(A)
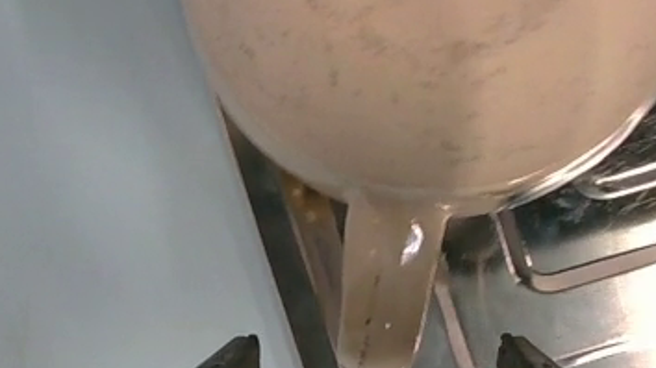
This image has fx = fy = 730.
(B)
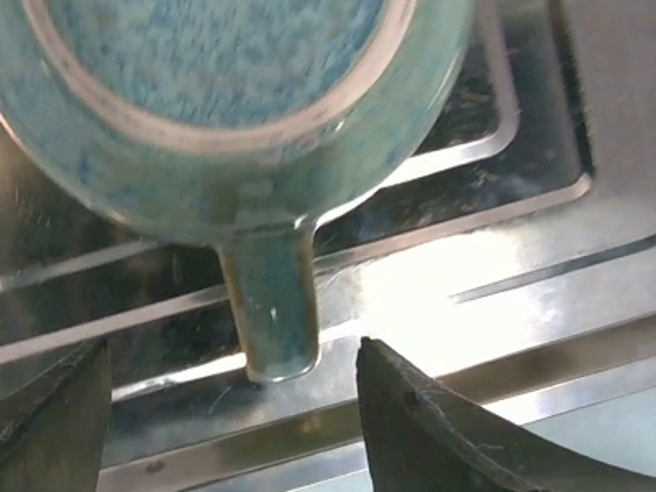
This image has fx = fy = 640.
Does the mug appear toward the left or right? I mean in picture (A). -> Right
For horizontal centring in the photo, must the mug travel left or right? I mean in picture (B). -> Right
